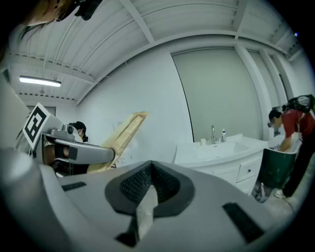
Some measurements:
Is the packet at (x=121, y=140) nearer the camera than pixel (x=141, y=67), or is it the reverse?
the packet at (x=121, y=140)
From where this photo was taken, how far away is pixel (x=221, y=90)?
Pixel (x=221, y=90) sits about 0.911m away.
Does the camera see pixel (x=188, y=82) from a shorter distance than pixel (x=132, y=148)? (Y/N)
Y
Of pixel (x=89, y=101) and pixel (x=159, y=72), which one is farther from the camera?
That's pixel (x=89, y=101).
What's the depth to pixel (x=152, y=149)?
Pixel (x=152, y=149) sits about 1.169m away.
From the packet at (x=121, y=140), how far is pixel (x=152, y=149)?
1.091m or so.
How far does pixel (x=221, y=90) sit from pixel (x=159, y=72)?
About 1.079m, straight-line.
